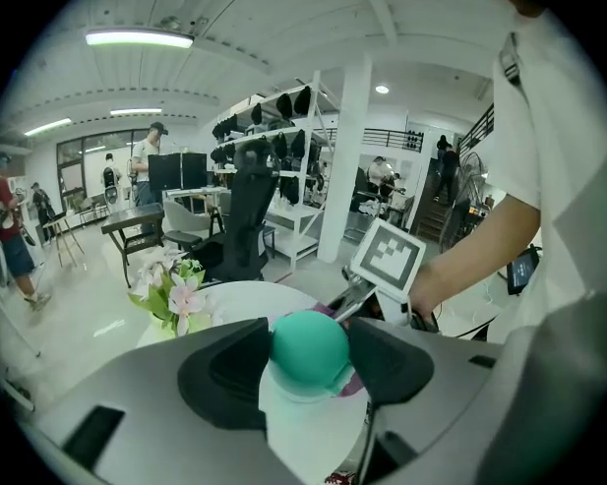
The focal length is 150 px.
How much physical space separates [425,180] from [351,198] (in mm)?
2337

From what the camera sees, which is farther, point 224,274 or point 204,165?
point 204,165

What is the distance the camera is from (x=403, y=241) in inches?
5.37

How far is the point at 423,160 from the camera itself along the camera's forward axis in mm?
2553

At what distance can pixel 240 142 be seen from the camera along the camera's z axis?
67.24 inches

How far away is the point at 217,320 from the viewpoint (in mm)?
214

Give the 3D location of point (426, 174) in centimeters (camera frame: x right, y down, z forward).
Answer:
(267.9, -150.9, 252.9)

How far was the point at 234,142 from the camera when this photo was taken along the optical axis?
69.31 inches

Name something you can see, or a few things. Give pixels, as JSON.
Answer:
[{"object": "bottle", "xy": [308, 351]}]

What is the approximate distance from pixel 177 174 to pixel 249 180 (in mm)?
1767

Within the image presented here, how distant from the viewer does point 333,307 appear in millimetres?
195

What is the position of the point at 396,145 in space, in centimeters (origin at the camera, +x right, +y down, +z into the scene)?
(391.3, -415.4, 500.8)

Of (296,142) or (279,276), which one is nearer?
(296,142)

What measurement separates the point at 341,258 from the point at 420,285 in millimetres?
1893

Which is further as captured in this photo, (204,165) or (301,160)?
(204,165)

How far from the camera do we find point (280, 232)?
2.16 m

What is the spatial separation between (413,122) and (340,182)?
6606mm

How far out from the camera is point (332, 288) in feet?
4.82
